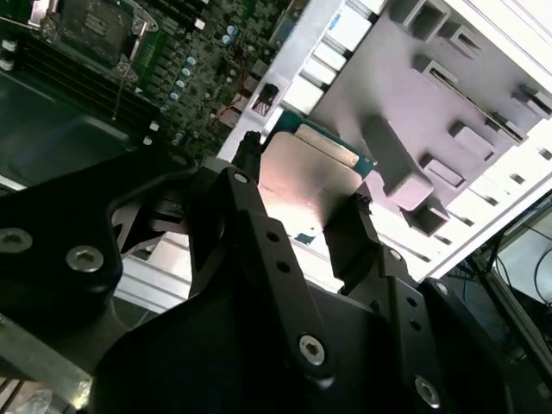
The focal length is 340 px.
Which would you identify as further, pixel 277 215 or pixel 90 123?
pixel 90 123

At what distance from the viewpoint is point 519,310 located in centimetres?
115.4

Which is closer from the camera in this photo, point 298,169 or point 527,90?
point 298,169

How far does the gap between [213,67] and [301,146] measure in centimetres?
24.8

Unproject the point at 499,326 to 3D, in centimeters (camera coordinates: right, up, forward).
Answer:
(124.0, -66.6, 186.2)

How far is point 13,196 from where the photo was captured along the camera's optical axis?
0.227 feet

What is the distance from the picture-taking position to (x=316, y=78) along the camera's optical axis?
1.201 feet

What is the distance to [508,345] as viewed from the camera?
1947 mm

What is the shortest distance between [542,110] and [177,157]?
0.396 m

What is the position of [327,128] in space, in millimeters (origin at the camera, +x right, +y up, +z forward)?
(60, 87, 390)

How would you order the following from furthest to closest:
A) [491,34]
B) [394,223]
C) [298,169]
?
[394,223] → [491,34] → [298,169]

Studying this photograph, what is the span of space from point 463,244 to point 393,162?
0.269 m

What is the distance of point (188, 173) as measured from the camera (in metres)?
0.103

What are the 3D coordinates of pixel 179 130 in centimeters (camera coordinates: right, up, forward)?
(-10.4, 8.3, 37.8)

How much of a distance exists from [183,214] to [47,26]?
0.331 meters

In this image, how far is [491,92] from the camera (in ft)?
1.184

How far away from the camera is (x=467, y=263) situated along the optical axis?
4.162 ft

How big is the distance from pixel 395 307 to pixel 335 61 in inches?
12.71

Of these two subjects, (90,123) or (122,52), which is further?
(90,123)

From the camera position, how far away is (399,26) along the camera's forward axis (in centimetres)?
31.6

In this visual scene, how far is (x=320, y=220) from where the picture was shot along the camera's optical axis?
15.2cm

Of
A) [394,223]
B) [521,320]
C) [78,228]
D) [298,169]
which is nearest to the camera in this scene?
[78,228]

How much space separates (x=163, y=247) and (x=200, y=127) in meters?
0.212
